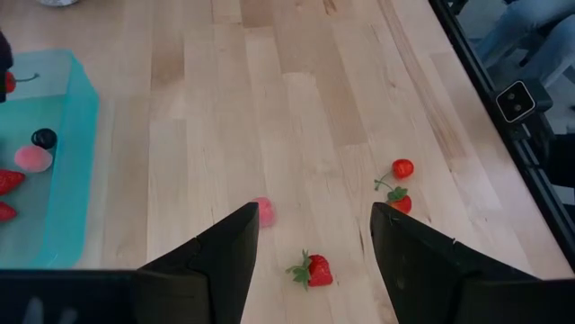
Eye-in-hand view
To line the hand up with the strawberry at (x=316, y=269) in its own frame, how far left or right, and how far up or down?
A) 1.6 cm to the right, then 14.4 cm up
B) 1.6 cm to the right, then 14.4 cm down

B

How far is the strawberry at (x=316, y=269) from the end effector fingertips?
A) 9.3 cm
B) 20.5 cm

B

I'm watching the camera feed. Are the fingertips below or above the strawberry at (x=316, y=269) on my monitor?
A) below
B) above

B

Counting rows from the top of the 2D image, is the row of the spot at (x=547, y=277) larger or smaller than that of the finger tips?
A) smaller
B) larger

B

